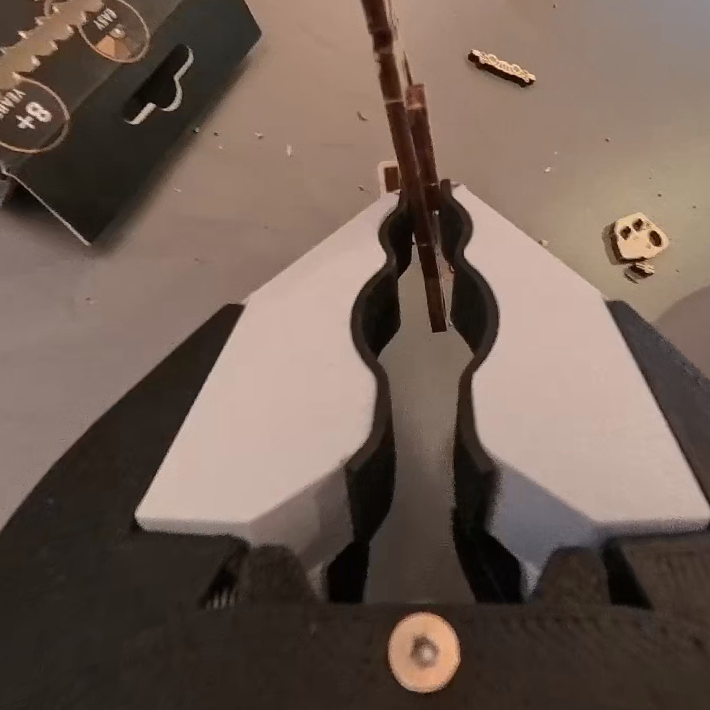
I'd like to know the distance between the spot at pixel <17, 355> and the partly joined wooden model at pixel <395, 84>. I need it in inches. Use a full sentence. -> Taking depth into account, the spot at pixel <17, 355> and the partly joined wooden model at pixel <395, 84> are 4.3in apart.
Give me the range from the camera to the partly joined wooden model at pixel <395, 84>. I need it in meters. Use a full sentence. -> The distance from the camera to the partly joined wooden model at pixel <395, 84> is 0.100m.
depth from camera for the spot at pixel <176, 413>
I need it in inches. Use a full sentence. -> Seen from the camera, the spot at pixel <176, 413> lies at a depth of 3.2in.
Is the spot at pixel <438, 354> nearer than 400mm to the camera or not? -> yes
